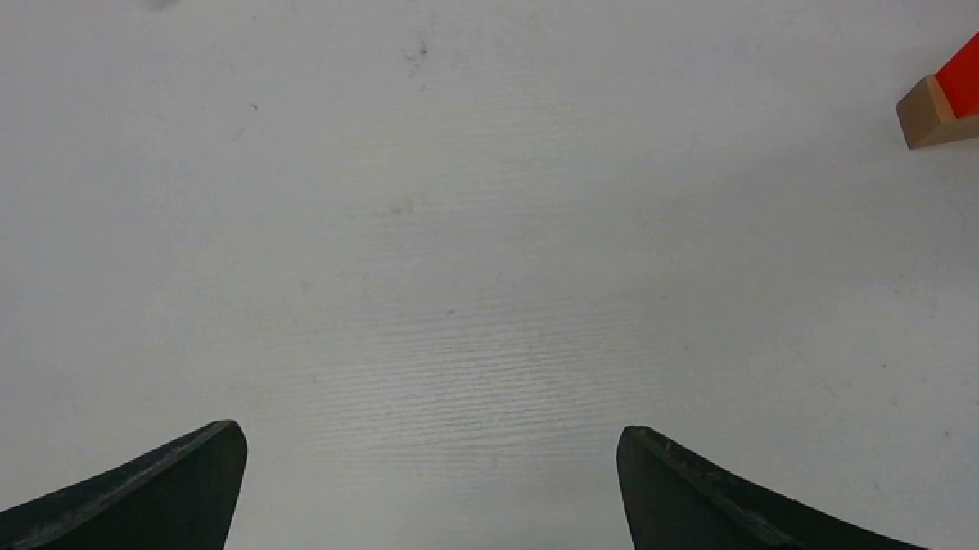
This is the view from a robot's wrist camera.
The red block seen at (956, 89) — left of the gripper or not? no
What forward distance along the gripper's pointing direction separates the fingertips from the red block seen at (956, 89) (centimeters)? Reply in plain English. Moving straight along its axis, the tool tip reaches the level of the red block seen at (956, 89) after 18.9 cm.
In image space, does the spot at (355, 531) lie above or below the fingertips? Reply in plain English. In the camera image, the spot at (355, 531) is below the fingertips.
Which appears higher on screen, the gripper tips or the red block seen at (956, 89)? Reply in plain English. The red block seen at (956, 89) is higher in the photo.
